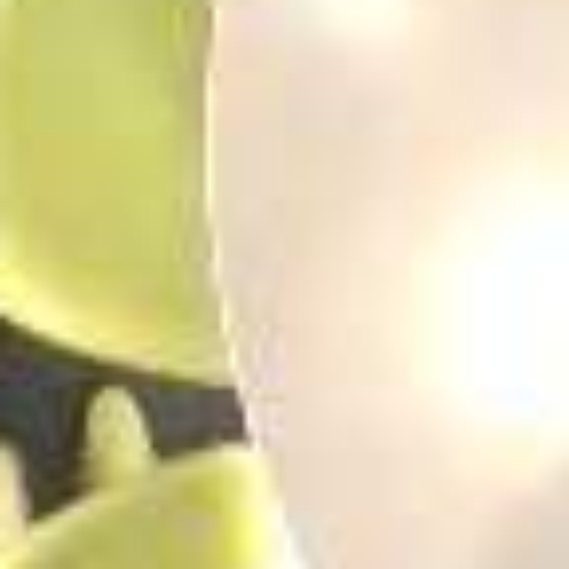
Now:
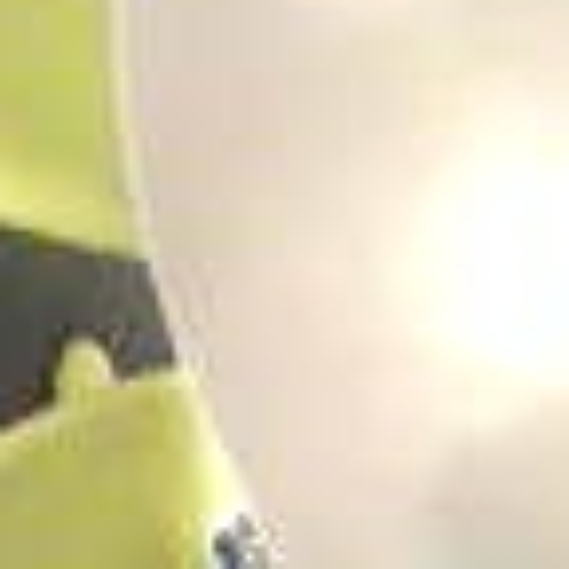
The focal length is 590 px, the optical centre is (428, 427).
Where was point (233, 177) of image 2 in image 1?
[353, 395]
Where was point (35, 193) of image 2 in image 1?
[127, 323]
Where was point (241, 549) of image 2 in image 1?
out of view
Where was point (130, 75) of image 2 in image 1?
[247, 274]
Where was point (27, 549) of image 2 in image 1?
out of view
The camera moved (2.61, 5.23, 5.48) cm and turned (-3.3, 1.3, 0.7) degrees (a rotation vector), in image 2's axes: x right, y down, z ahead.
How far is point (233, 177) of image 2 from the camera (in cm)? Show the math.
Same point in image 1: (353, 395)
Lens distortion: too large to triangulate
Depth by eye: about 16.9 cm
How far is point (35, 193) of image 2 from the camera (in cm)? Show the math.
Same point in image 1: (127, 323)
Lens distortion: too large to triangulate
Depth by eye: about 29.6 cm
